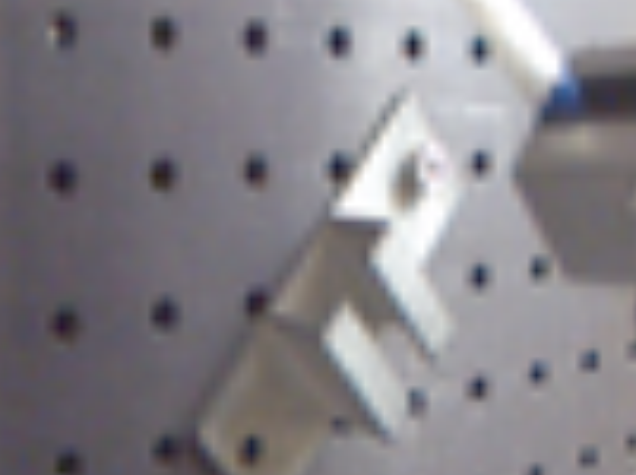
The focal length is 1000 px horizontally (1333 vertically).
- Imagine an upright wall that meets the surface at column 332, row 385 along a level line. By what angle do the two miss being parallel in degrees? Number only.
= 1
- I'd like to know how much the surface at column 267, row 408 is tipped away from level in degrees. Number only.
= 2
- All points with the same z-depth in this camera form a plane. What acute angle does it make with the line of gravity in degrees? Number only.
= 56
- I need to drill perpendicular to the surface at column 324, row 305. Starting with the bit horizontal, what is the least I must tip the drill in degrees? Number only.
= 3
